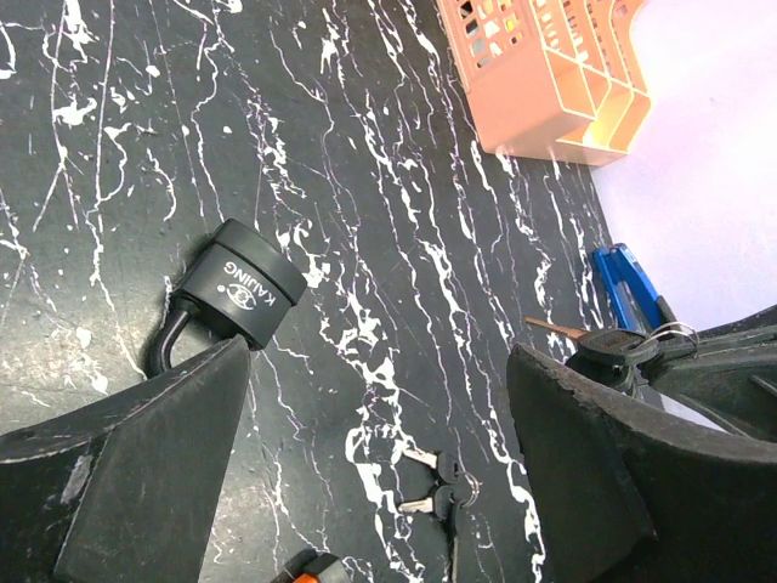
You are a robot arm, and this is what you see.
If you removed whichever of the key seen at <441, 462> or the black padlock is further left in the image, which would remain?
the key
To list the key seen at <441, 462> ahead of the black padlock when naming things across the image from one edge to the other, which edge, left or right, do you begin at?
right
